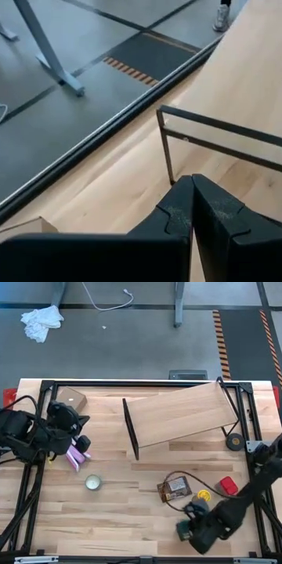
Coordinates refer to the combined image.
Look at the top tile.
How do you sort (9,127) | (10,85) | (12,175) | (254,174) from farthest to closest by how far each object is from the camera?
(10,85), (9,127), (12,175), (254,174)

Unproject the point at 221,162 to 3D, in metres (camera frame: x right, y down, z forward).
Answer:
(0.144, 0.039, 0.441)

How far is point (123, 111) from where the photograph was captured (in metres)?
0.557

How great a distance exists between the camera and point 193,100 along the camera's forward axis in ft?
1.129

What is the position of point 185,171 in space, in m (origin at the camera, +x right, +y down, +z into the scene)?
(0.079, 0.054, 0.445)

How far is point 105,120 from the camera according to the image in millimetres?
1744

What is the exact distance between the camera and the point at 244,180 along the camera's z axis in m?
0.410

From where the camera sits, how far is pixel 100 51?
2340 millimetres

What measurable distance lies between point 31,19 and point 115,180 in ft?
5.699

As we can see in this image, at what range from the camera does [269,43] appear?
0.394 metres

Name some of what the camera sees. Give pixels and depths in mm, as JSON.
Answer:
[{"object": "shelf", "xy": [281, 70], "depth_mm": 347}]

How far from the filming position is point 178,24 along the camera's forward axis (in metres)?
2.406

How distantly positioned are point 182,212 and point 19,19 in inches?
144.51

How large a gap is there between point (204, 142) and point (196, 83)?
0.109 meters

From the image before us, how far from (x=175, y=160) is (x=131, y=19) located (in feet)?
8.285

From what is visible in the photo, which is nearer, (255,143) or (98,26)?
(255,143)

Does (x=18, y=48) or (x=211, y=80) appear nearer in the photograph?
(x=211, y=80)

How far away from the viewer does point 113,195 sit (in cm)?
44.4
